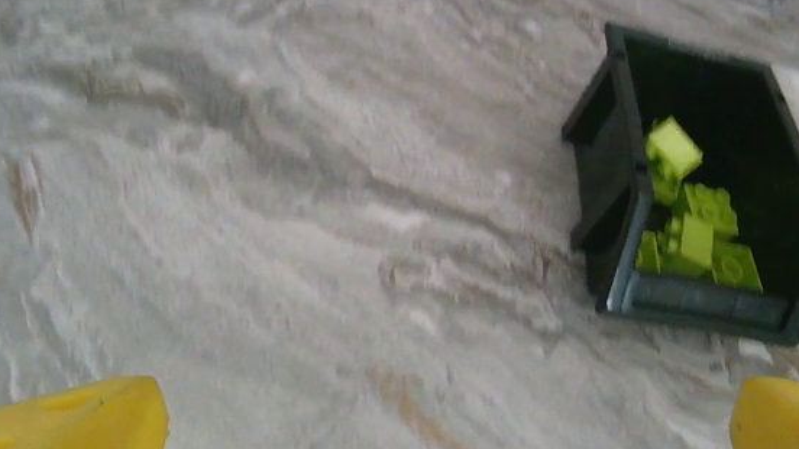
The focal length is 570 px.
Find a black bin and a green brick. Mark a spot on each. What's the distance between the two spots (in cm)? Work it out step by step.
Black bin: at (727, 102), depth ≈ 38.9 cm
Green brick: at (701, 202), depth ≈ 36.5 cm
Offset in the image plane ≈ 7.5 cm
Depth offset = 38.9 - 36.5 = 2.4 cm
Straight-line distance = √(offset in the image plane² + depth offset²) = √(7.5² + 2.4²) = 7.9 cm
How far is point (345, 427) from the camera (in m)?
0.254
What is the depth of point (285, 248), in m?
0.299
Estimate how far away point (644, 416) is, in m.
0.292
